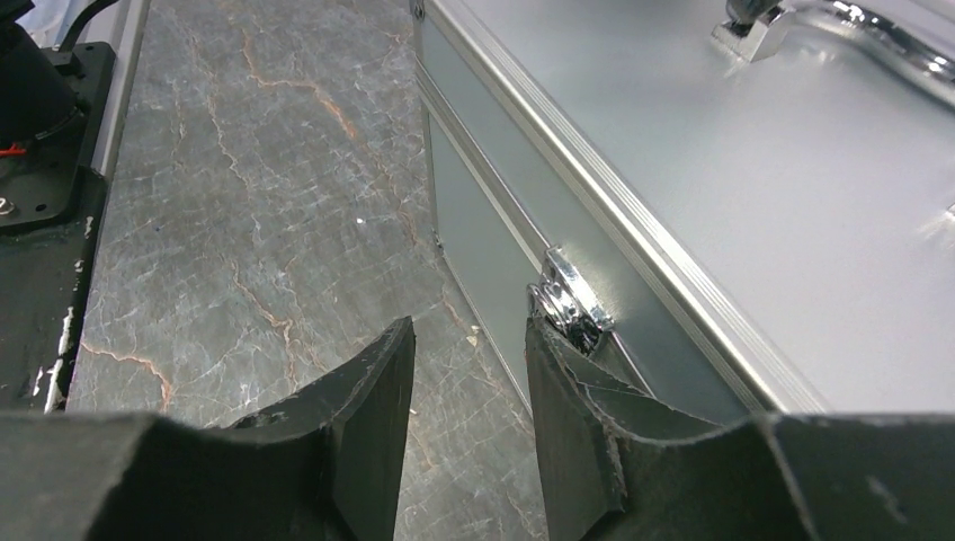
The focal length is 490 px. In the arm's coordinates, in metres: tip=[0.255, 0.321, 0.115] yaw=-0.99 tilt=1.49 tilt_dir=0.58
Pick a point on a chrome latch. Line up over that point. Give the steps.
Chrome latch: pixel (562, 299)
Going straight down, the gripper lands at: (463, 431)
Error right in the image: about 0.027 m
Error up in the image: about 0.004 m
Image right, in the arm's axes = (cos(yaw), sin(yaw)) = (cos(-0.99), sin(-0.99)) = (0.549, -0.836)
Image up, in the arm's axes = (-sin(yaw), cos(yaw)) = (0.836, 0.549)
Move = error right * image right + error up * image up = 0.027 * (0.549, -0.836) + 0.004 * (0.836, 0.549) = (0.018, -0.020) m
New position = tip + move = (0.255, 0.321) + (0.018, -0.020) = (0.273, 0.301) m
Length of the move = sqrt(0.018^2 + (-0.020)^2) = 0.027 m
Lined up already (within 0.02 m)? 0.027 >= 0.02, so no
